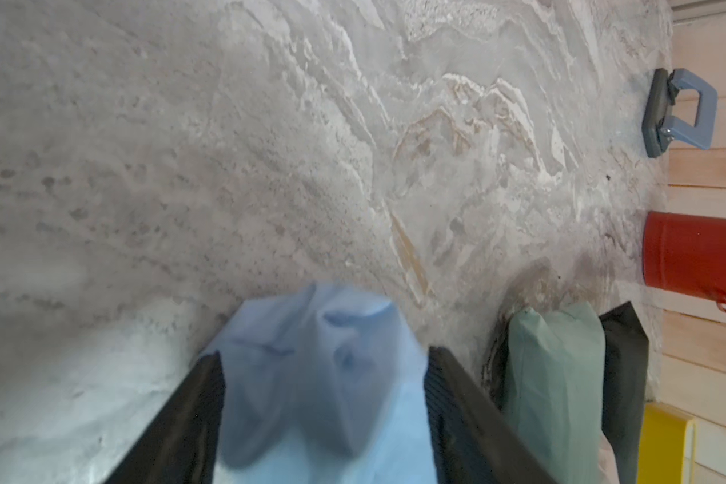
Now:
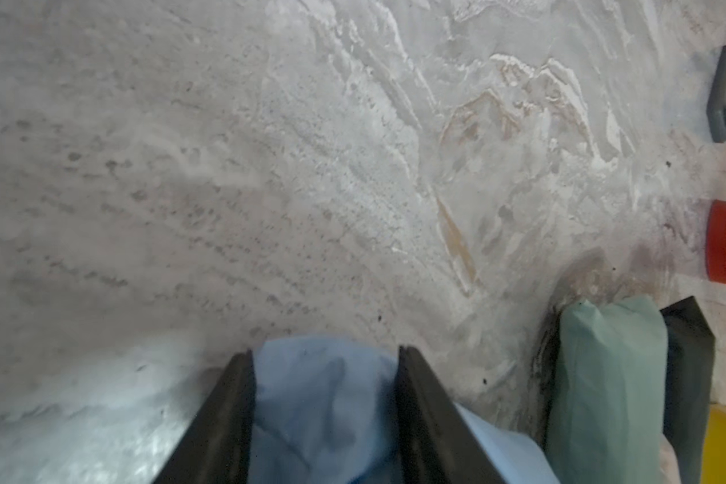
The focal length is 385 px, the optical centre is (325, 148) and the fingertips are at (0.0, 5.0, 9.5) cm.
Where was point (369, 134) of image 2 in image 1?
[322, 150]
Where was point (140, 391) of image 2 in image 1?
[76, 419]
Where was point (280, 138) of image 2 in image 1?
[232, 154]
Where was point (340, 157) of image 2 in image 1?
[294, 173]
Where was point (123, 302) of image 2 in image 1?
[59, 325]
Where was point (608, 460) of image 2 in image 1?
[551, 462]
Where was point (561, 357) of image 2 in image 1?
[509, 365]
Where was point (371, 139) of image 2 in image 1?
[325, 155]
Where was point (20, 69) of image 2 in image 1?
out of view
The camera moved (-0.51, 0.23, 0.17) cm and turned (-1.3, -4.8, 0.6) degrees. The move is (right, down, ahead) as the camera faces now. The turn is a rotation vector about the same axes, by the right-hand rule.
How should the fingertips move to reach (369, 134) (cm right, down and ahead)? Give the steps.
In image 1: (322, 150)
Lens distortion: small, but non-square pixels can throw off triangulation
Depth by eye ~ 14.7 cm
Right of the camera = (x - centre x) * depth / focal length = (369 - 325) * 14.7 / 385 = 1.7 cm
Down from the camera = (y - centre y) * depth / focal length = (134 - 148) * 14.7 / 385 = -0.5 cm
From the fingertips = (right, down, depth) - fingertips = (1.7, -0.5, 14.7) - (0.0, 5.0, 9.5) = (1.7, -5.5, 5.2) cm
If I closed now, would that point be between the fingertips? no
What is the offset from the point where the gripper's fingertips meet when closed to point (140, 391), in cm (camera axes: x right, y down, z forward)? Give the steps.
In image 1: (76, 419)
Lens distortion: small
Without the rotation = (76, 419) rotated by (1.3, 4.8, -0.6) degrees = (125, 396)
Parallax in x = 125 - 140 = -15 px
Pixels from centre = 125 - 325 = -200 px
Depth = (focal length * move right - pixels from centre * move ahead) / parallax = (385 * (-0.51) - (-200) * 0.17) / (-15) = (-196.35 - (-34)) / (-15) = -162.35 / (-15) = 10.8 cm
Right of the camera ~ -5.2 cm
Down from the camera ~ 6.4 cm
From the fingertips = (right, down, depth) - fingertips = (-5.2, 6.4, 10.8) - (0.0, 5.0, 9.5) = (-5.2, 1.4, 1.3) cm
If I closed now, would that point be between the fingertips? no
